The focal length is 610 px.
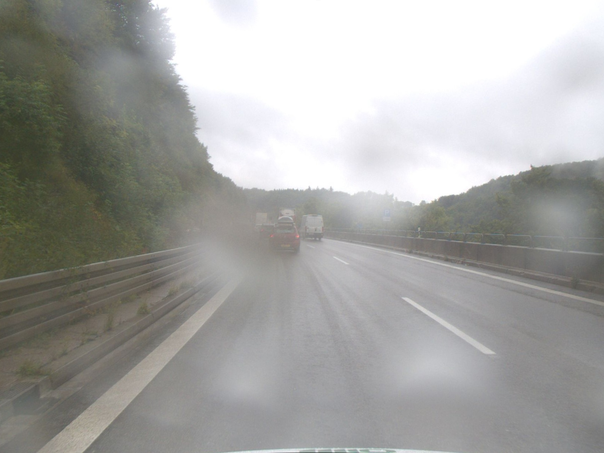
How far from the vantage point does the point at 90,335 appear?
7428 mm

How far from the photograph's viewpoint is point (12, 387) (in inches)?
213

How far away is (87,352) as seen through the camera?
25.6 feet

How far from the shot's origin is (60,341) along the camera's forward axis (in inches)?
282

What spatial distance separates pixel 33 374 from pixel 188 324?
388 centimetres

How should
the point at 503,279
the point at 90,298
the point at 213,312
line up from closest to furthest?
1. the point at 90,298
2. the point at 213,312
3. the point at 503,279

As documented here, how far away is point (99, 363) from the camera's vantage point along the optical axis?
693 centimetres

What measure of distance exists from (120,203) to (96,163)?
1.33 meters

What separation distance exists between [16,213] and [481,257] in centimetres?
1908

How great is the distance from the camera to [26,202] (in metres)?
12.1

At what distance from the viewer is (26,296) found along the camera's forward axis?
22.0 ft

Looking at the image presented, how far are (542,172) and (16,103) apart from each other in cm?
3771

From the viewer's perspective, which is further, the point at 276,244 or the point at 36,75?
the point at 276,244

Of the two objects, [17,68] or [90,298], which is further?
[17,68]

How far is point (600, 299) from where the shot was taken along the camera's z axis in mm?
13388

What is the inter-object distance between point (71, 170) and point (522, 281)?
42.0 ft

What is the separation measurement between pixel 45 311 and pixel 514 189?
3991 centimetres

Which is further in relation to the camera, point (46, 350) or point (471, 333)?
point (471, 333)

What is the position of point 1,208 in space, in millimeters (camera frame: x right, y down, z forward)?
(-4947, -275, 10150)

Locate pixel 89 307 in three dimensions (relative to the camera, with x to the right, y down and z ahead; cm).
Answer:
(-274, 99, 794)

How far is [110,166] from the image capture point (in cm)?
1858

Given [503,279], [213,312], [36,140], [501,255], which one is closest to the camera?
[213,312]

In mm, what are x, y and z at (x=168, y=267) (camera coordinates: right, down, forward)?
(-3298, 971, 15163)
